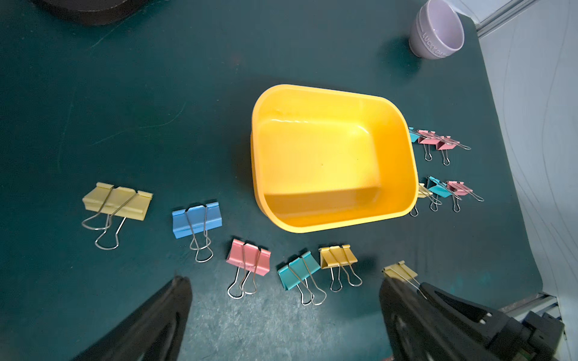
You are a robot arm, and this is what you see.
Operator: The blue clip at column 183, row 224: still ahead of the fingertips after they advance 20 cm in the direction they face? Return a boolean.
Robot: False
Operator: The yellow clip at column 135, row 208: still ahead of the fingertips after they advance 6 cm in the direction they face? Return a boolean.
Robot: True
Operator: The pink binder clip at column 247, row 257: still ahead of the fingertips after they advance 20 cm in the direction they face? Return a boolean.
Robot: False
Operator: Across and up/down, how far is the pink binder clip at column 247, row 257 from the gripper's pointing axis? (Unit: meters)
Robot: left: 0.046, down: 0.106
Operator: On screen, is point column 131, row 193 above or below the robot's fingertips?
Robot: Above
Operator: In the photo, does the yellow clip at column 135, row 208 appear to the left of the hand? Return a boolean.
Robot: True
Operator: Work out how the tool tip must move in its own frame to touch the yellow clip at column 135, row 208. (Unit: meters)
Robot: left: 0.155, down: 0.035, forward: 0.109
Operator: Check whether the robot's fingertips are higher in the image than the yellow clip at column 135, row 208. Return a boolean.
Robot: False
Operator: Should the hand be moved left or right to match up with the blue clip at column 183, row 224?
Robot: left
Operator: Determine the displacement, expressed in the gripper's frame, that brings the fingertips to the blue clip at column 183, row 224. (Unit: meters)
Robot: left: 0.114, down: 0.060, forward: 0.115
